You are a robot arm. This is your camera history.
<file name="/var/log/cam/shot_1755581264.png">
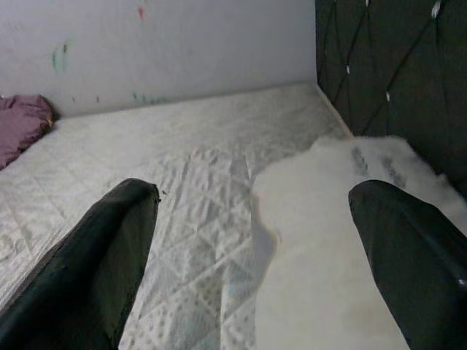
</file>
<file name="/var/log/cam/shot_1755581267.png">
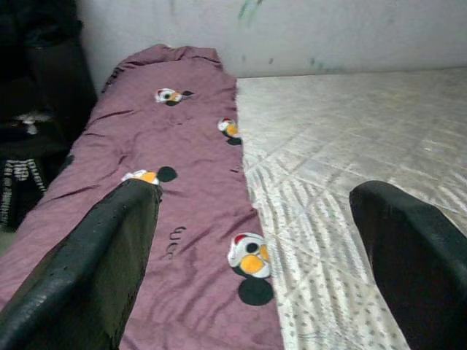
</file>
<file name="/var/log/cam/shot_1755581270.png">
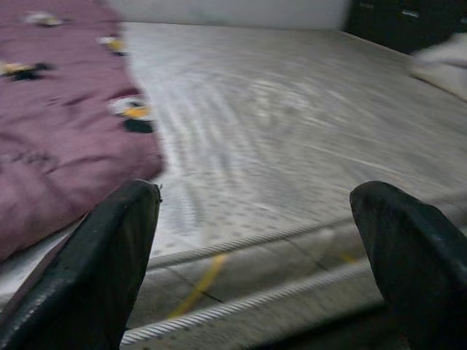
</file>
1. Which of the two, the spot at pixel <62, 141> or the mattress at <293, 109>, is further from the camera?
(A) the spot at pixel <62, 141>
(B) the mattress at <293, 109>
B
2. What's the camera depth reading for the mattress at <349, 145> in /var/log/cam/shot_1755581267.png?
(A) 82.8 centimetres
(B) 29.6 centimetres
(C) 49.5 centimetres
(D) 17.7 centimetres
A
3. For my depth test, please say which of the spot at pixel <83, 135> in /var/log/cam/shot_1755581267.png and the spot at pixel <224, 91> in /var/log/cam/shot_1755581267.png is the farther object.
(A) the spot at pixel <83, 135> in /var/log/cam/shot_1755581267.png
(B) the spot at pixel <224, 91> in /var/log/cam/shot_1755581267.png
B
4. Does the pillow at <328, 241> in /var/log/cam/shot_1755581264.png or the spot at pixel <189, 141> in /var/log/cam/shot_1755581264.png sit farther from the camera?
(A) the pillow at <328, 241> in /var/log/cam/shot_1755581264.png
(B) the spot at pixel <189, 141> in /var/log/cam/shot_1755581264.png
B
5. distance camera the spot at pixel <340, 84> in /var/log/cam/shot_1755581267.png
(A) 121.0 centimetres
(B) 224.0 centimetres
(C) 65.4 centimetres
A
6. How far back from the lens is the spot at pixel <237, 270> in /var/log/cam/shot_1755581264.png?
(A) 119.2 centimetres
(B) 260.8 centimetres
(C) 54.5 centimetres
C
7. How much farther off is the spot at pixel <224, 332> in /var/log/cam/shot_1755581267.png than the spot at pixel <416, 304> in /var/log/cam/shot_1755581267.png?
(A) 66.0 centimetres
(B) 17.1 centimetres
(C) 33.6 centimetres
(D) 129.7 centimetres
C
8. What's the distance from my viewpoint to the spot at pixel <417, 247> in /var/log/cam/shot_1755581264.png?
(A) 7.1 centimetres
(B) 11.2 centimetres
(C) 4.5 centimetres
A
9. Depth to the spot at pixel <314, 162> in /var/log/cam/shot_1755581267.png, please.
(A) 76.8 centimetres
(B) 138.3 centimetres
A
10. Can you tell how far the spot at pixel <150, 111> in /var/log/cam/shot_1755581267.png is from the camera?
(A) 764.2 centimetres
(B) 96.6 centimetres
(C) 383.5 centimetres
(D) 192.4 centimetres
B
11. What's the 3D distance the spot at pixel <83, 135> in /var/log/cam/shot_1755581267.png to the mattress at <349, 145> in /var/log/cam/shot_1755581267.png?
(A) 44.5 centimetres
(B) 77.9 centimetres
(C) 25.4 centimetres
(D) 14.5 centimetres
B
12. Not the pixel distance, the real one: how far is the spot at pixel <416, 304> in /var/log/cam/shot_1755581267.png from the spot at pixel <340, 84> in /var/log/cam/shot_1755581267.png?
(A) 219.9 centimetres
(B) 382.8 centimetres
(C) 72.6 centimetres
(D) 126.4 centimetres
D
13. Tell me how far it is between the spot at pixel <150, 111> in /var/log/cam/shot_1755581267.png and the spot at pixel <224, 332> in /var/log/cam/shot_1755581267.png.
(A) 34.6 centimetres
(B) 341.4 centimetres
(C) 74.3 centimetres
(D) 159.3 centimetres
C
